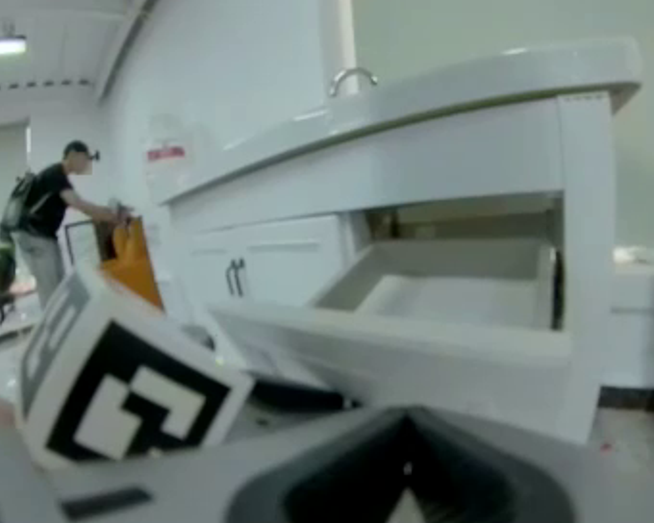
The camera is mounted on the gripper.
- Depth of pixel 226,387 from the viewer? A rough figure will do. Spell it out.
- Eleven centimetres
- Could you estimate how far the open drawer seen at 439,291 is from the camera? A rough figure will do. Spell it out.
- Thirty-six centimetres
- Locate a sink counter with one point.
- 420,110
